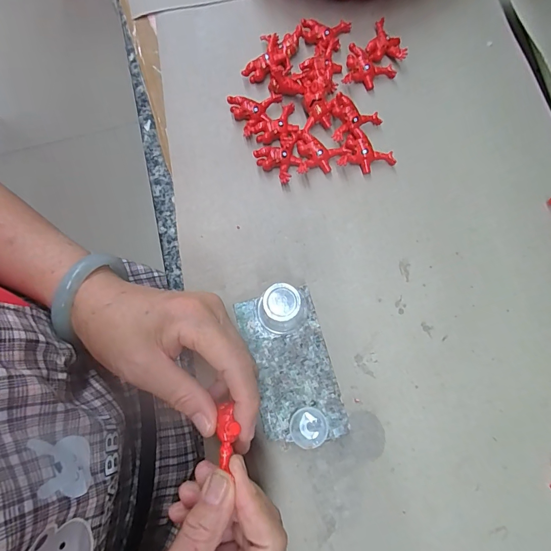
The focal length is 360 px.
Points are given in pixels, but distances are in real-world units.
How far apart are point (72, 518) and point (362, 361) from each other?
0.684 feet

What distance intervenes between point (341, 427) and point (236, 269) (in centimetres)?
14.6

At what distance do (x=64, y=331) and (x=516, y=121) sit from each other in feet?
1.379

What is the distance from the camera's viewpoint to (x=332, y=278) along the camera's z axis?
302 mm

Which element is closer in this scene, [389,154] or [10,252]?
[10,252]

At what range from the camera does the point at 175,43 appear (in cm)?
37.1

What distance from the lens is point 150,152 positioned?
341 millimetres

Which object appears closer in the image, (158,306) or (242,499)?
(242,499)

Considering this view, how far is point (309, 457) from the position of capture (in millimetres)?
273

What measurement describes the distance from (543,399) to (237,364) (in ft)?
0.795

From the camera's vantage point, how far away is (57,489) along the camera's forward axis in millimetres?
184

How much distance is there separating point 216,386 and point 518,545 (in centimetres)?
23.9

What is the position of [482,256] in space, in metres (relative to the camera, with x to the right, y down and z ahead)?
(0.174, -0.016, 0.304)

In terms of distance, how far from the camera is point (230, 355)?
0.200 m

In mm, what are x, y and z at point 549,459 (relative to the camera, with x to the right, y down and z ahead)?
(201, 135, 267)

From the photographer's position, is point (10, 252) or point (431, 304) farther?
point (431, 304)

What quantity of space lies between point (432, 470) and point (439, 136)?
287mm

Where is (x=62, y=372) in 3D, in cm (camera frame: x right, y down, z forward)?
(-12.9, 5.9, 22.0)

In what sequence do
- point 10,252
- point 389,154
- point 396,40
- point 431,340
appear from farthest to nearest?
point 396,40 > point 389,154 > point 431,340 > point 10,252

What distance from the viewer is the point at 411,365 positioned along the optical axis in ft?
0.934

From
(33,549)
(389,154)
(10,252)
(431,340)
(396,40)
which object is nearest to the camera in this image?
(33,549)

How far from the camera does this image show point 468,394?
27.9 cm

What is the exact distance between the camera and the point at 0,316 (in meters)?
0.197
